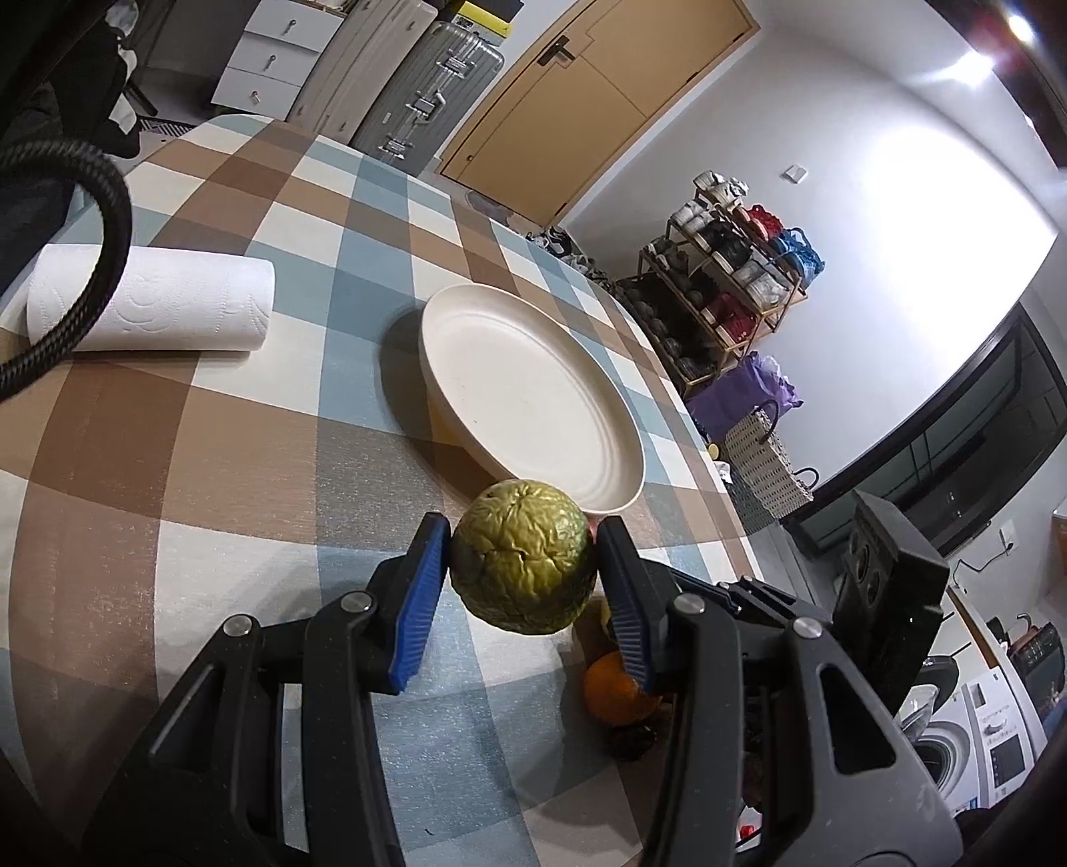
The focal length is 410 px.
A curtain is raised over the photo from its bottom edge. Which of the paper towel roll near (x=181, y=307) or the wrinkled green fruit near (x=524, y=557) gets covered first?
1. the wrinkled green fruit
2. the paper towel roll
1. the wrinkled green fruit
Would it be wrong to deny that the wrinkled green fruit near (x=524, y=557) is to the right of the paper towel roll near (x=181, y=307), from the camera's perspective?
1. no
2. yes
2. yes
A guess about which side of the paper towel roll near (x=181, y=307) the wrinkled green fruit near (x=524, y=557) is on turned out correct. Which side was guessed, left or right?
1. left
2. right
2. right
